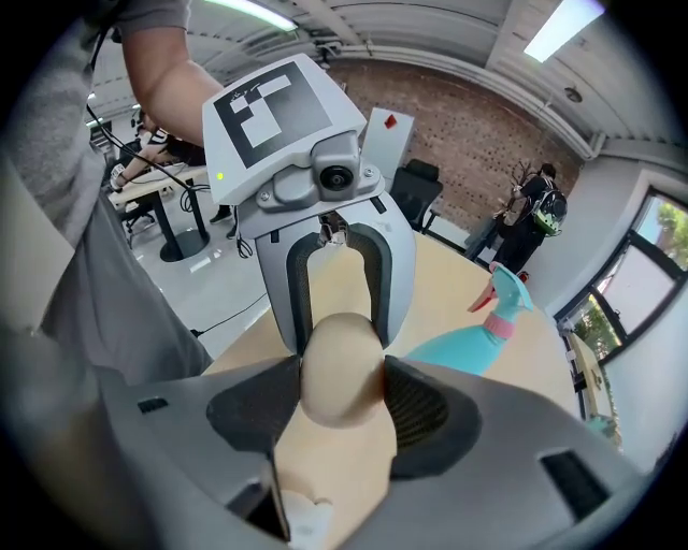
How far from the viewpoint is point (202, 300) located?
1.06 metres

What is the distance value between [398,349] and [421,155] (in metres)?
2.87

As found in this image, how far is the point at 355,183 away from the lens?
108mm

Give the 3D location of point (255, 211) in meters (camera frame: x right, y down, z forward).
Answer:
(-0.069, -0.054, 0.115)

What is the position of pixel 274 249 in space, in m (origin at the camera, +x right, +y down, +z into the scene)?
(-0.052, -0.022, 0.118)

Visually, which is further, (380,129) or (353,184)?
(380,129)

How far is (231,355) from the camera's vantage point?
184 mm

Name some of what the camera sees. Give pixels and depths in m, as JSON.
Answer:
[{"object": "soap", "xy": [341, 364], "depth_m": 0.088}]

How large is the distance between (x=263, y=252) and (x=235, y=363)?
16.5cm

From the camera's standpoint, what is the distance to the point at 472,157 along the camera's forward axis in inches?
64.33

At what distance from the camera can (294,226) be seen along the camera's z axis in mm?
118

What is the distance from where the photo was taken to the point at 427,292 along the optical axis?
1.138 feet

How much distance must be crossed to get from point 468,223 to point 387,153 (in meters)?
1.70

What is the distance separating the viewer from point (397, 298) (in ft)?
0.40

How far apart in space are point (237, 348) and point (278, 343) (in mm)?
60

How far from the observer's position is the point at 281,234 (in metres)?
0.12

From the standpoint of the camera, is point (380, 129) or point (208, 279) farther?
point (380, 129)

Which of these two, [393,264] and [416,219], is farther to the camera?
[416,219]
